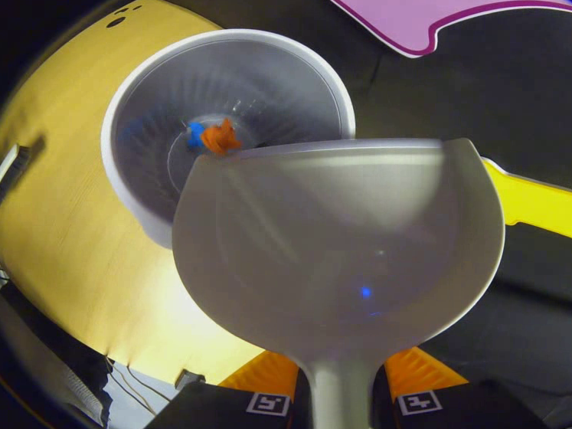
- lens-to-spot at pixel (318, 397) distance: 77 millimeters
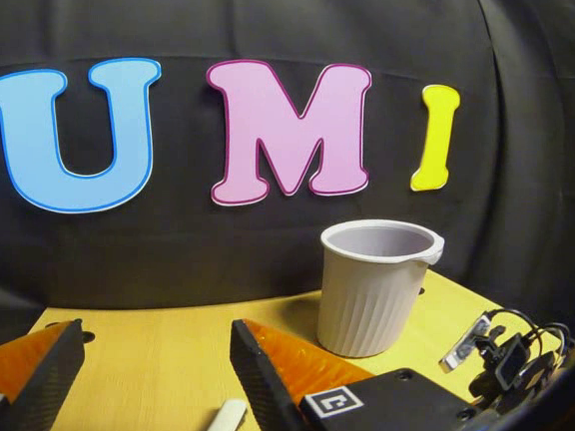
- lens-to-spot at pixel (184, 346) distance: 599 millimeters
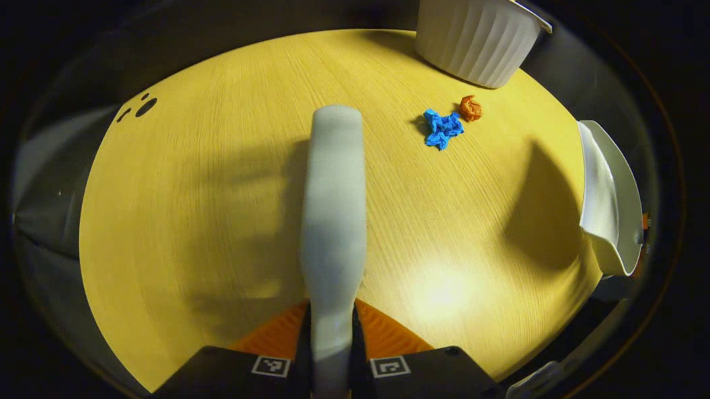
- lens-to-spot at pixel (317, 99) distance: 229 millimeters
